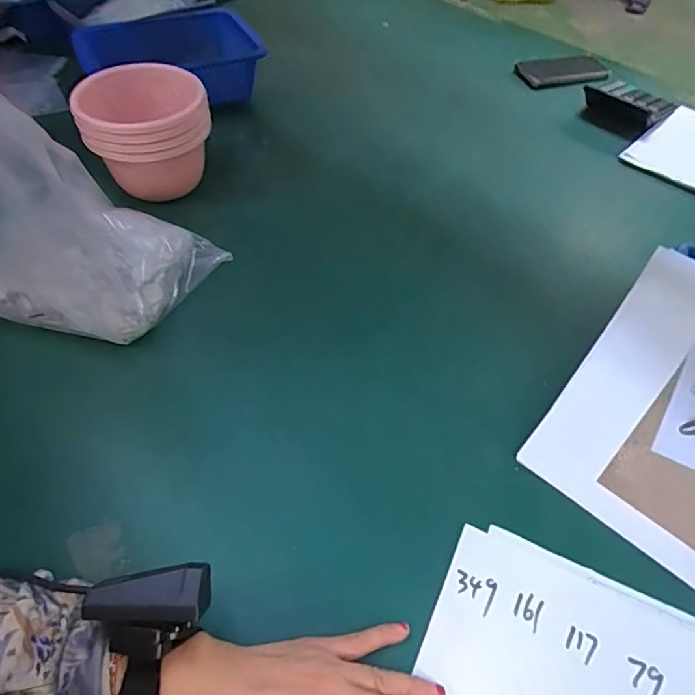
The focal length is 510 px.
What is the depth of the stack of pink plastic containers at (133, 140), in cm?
61.3
